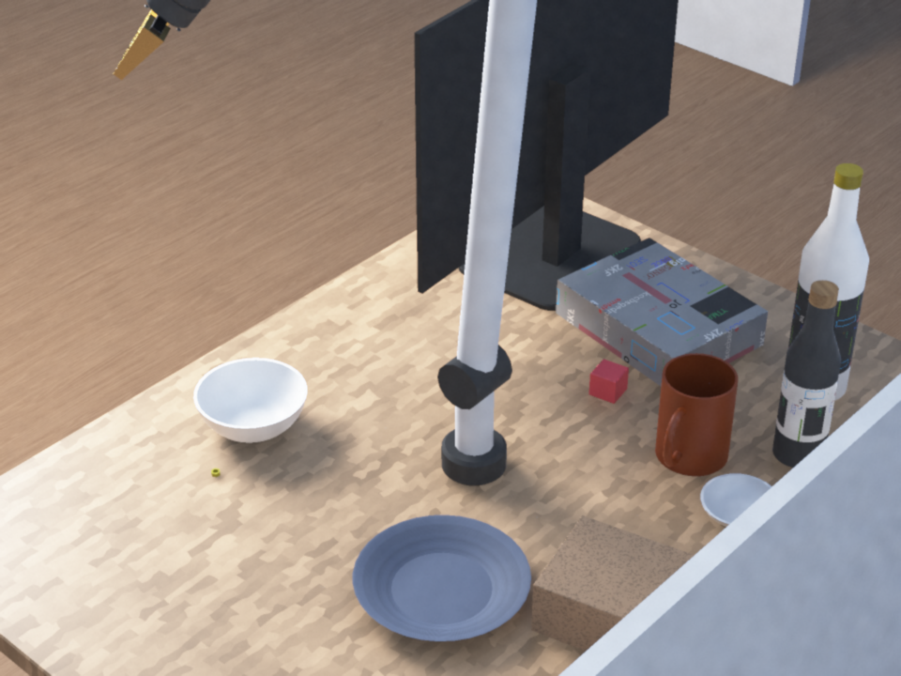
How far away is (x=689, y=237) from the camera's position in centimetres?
394.3

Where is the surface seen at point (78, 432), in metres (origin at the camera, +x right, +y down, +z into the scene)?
(-0.436, 0.111, 2.005)

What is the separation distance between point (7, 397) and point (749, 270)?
163.4 cm

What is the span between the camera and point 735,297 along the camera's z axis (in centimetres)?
213.5

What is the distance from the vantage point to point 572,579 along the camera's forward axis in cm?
171.6

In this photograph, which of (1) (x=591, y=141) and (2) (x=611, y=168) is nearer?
(1) (x=591, y=141)

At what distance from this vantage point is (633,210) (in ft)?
13.236

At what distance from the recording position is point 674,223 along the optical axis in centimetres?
398.8

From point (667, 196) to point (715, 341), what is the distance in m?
2.054

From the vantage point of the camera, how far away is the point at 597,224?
2349mm

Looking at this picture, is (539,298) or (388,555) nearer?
(388,555)

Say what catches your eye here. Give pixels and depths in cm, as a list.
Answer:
- bowl (251, 399): 204.2 cm
- plate (441, 577): 180.6 cm

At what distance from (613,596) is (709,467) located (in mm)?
295

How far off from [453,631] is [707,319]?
0.576 m

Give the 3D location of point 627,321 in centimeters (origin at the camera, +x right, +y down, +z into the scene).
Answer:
(21.7, -2.0, 209.3)

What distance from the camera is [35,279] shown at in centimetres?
380.3

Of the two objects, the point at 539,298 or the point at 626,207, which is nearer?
the point at 539,298

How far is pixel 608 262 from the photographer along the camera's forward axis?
86.49 inches
